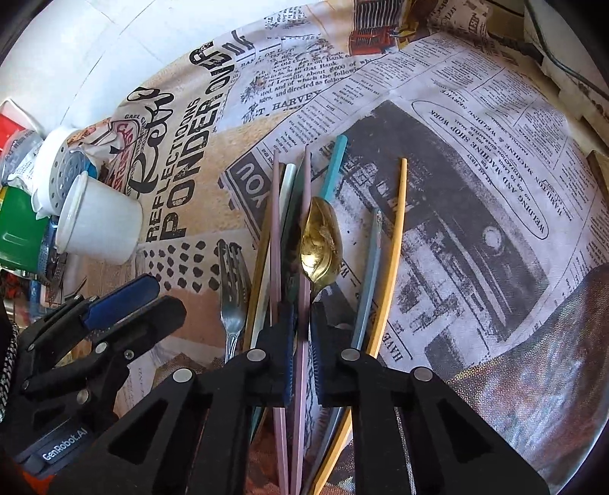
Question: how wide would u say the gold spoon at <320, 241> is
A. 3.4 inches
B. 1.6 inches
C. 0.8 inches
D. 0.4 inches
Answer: C.

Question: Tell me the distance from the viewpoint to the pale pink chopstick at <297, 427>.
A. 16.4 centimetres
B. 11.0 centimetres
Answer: B.

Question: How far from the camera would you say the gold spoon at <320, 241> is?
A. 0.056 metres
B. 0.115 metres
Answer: B.

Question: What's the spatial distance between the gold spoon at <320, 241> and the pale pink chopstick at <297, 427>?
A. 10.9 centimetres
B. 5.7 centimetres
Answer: A.

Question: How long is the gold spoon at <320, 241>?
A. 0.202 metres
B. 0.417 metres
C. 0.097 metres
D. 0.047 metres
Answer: D.

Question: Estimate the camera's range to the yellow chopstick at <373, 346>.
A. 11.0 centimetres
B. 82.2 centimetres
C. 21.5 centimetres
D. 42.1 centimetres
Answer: A.

